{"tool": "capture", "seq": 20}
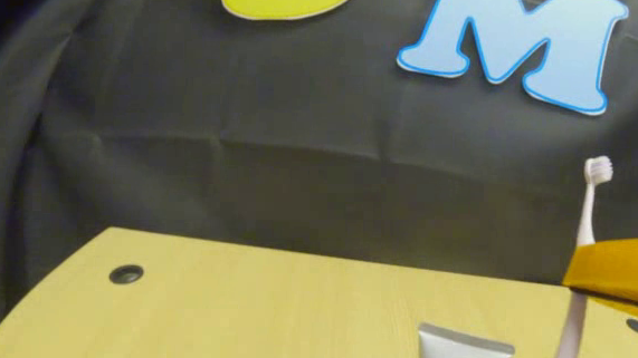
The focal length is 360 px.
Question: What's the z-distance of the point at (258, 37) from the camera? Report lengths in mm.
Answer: 608 millimetres.

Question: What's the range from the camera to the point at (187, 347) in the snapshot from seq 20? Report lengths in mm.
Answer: 348 millimetres.

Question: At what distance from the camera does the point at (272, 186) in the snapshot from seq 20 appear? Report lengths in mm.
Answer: 645 millimetres.

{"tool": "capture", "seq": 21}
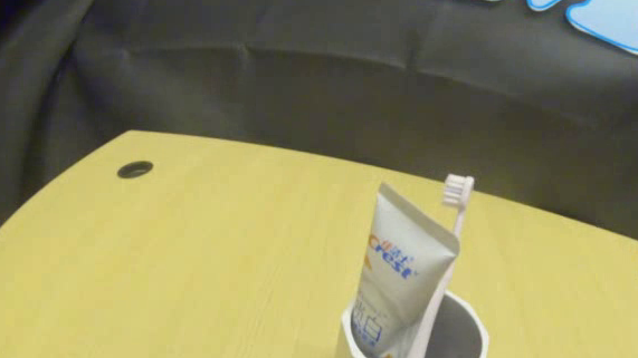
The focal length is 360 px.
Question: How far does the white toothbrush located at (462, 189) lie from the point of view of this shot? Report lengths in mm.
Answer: 205 millimetres.

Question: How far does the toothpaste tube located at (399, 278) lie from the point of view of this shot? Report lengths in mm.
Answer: 145 millimetres.

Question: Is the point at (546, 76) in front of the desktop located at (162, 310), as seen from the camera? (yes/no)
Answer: No.

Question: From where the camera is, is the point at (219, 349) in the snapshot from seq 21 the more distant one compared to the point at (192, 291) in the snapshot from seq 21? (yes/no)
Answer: No.

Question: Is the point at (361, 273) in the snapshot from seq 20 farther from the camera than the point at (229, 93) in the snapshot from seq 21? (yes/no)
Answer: No.

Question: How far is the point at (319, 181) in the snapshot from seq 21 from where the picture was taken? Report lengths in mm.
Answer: 551 millimetres.

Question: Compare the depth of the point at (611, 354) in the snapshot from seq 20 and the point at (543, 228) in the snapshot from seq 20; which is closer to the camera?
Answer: The point at (611, 354) in the snapshot from seq 20.

